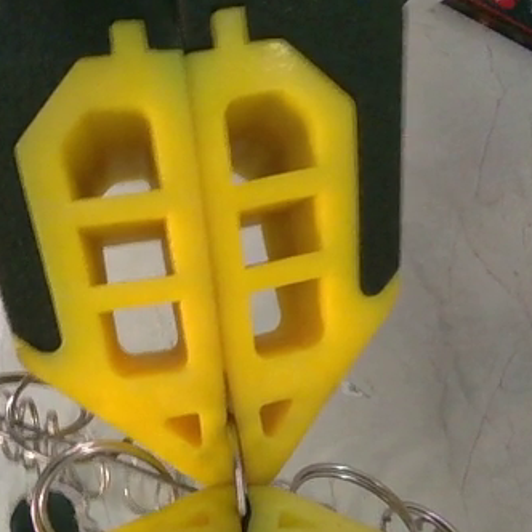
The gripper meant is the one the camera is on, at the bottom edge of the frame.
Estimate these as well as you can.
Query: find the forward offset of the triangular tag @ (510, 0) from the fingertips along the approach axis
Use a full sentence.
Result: Along the tool axis, the triangular tag @ (510, 0) sits beyond the tool tip by 26.7 cm.
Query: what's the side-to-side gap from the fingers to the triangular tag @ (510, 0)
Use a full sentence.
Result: The lateral shift required before the jaws line up with the triangular tag @ (510, 0) is 13.2 cm to the right.
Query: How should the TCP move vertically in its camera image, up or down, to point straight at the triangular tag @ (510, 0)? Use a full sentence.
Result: In my own camera frame, to point at the triangular tag @ (510, 0) I have to go up.
